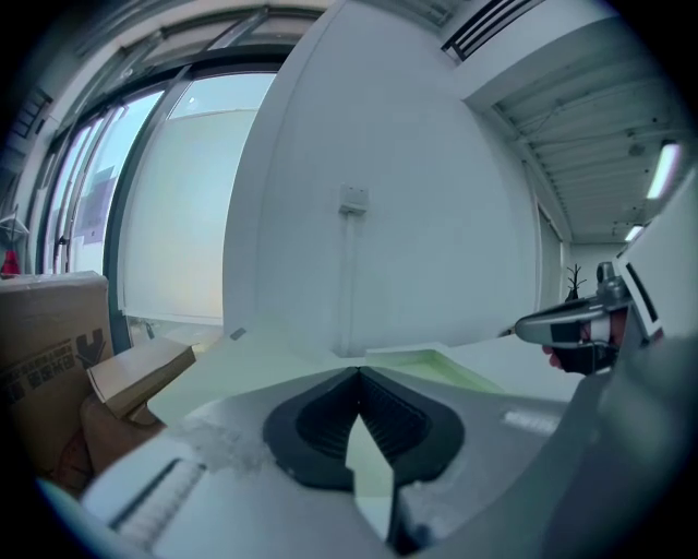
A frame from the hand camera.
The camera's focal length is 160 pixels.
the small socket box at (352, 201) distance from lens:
18.7 in
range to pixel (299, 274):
18.2 in
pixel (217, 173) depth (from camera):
23.1 in
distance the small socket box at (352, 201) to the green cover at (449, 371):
22.1 in
